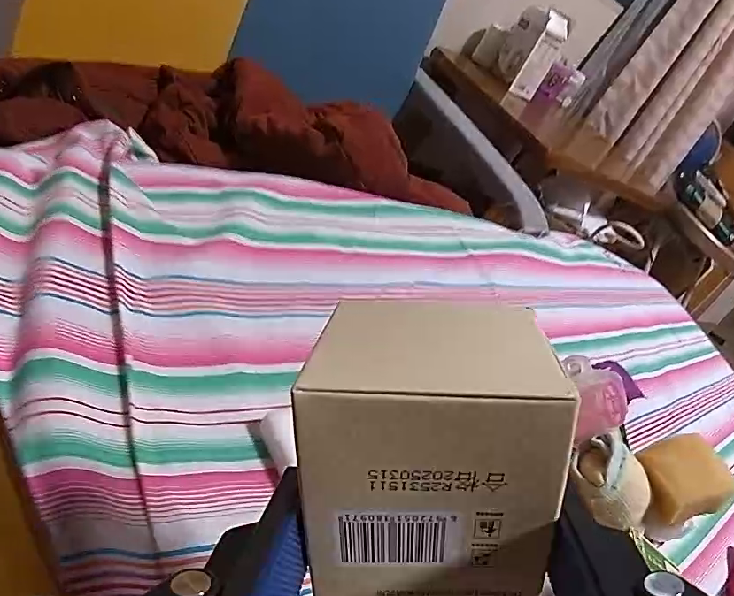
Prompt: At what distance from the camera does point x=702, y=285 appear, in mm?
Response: 1953 mm.

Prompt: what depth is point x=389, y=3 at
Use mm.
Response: 930 mm.

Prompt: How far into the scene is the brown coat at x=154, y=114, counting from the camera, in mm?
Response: 699 mm.

